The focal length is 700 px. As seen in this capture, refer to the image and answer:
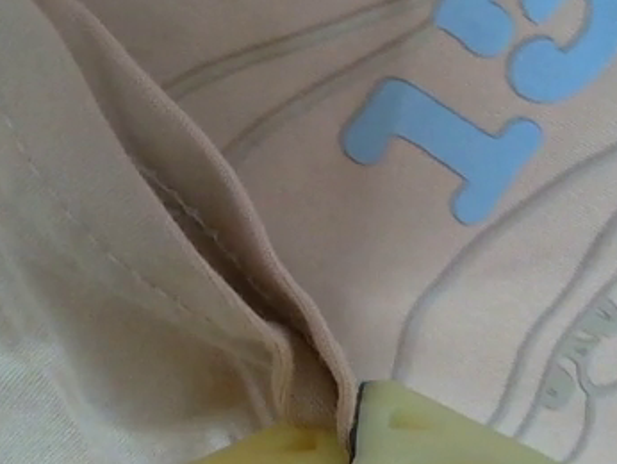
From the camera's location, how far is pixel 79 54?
3.36 inches

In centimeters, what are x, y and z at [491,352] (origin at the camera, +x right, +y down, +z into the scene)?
(3.2, 2.1, 12.4)

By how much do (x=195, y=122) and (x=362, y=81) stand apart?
24 mm

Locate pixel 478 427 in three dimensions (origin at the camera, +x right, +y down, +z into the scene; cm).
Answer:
(1.9, 2.1, 7.7)

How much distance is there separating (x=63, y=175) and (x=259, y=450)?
4.1 centimetres

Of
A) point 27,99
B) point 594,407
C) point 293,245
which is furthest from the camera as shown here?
point 594,407

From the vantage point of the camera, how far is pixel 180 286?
9.4cm

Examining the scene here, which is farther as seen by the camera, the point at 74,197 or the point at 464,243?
the point at 464,243

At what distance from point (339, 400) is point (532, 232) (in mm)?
48

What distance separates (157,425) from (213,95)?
5.0cm

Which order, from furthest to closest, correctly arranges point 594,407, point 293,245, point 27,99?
point 594,407, point 293,245, point 27,99

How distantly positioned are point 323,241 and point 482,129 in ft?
0.096

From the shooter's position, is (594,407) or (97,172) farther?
(594,407)

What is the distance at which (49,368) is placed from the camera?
0.102m

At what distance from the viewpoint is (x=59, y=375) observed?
0.103m

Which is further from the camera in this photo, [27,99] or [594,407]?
[594,407]

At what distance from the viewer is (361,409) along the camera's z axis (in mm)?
83

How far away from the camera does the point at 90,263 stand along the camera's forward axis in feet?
0.308

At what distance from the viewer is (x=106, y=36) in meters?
0.085

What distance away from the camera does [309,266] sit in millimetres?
108

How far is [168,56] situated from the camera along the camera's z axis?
89 mm

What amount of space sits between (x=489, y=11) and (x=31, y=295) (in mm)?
74

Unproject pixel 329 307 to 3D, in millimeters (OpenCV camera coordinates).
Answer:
(3, 12, 112)
